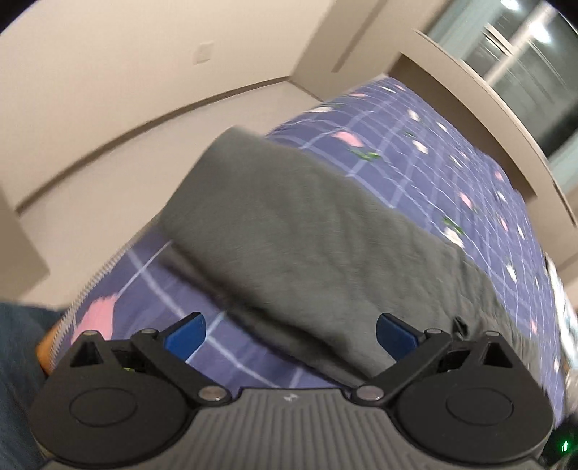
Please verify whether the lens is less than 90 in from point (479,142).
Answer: yes
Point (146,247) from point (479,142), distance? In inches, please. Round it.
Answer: 80 in
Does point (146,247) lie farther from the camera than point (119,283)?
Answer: yes
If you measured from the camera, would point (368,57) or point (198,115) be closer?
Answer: point (198,115)
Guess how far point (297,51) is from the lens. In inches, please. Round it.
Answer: 56 in
